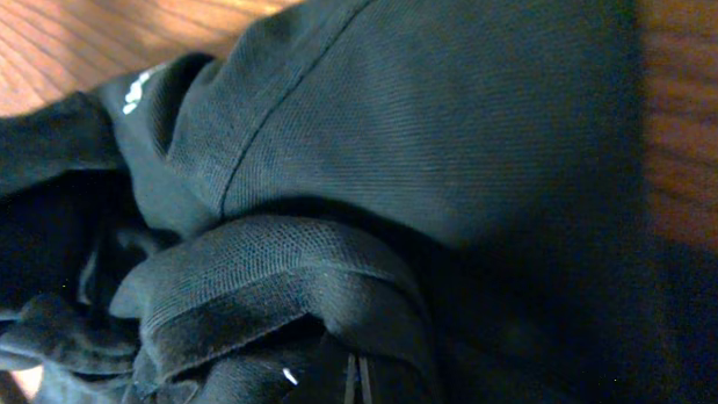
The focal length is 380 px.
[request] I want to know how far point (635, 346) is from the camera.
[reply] 75 mm
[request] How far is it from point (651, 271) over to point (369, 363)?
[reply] 53 mm
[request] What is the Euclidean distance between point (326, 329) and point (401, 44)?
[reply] 59 mm
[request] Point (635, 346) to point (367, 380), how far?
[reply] 55 mm
